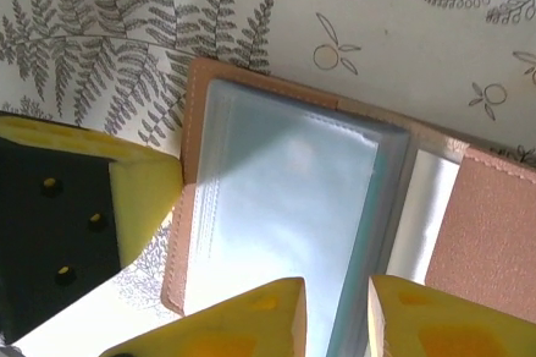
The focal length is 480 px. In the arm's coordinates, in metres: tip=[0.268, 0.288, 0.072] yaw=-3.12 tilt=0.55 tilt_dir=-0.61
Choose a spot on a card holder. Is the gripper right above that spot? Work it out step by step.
Card holder: at (506, 237)
Where the gripper would land: (411, 222)
Offset right in the image ≈ 0.026 m
Offset up in the image ≈ 0.001 m
Image right, in the arm's axes = (cos(yaw), sin(yaw)) = (cos(-3.12), sin(-3.12)) = (-1.000, -0.022)
Image up, in the arm's axes = (-sin(yaw), cos(yaw)) = (0.022, -1.000)
Move = offset right · image right + offset up · image up = 0.026 · (-1.000, -0.022) + 0.001 · (0.022, -1.000) = (-0.026, -0.002) m
New position = tip + move = (0.268, 0.288) + (-0.026, -0.002) = (0.242, 0.286) m
Distance to move = √((-0.026)² + (-0.002)²) = 0.026 m
Lined up (within 0.02 m)? 0.026 ≥ 0.02, so no
